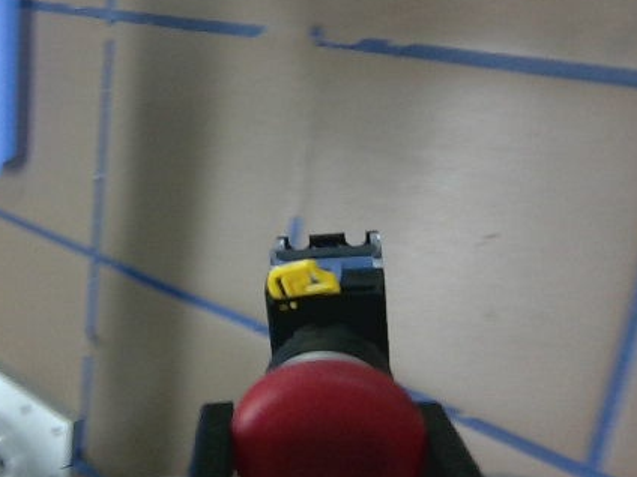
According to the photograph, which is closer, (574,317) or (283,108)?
(574,317)

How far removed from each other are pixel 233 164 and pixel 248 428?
0.449 metres

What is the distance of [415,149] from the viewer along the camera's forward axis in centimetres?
48.0

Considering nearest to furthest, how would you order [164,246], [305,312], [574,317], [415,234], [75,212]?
[305,312] → [574,317] → [415,234] → [164,246] → [75,212]

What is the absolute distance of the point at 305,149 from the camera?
53.1cm

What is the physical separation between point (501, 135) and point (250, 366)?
29.2 cm

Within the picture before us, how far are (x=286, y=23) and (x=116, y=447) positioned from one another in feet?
1.555

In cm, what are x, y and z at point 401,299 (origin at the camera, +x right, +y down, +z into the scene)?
(5.9, 4.3, 50.8)

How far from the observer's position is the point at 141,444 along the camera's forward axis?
70.7 centimetres

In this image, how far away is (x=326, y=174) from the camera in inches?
20.64

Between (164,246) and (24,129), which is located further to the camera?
(24,129)

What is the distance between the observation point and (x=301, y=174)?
1.764 ft

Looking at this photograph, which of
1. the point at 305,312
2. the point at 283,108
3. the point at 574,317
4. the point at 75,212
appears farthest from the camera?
the point at 75,212

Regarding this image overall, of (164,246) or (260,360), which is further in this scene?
(164,246)

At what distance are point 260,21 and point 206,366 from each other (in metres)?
0.307

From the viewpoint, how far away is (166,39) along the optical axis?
0.593 meters

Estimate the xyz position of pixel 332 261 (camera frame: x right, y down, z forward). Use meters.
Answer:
(0.004, 0.006, 0.184)

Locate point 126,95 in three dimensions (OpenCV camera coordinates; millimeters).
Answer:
(-178, -133, 633)

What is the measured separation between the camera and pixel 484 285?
0.471m

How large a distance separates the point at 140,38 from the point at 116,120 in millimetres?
84

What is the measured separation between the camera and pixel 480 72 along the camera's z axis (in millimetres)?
445

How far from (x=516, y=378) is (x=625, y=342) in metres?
0.074

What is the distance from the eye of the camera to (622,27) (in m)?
0.395
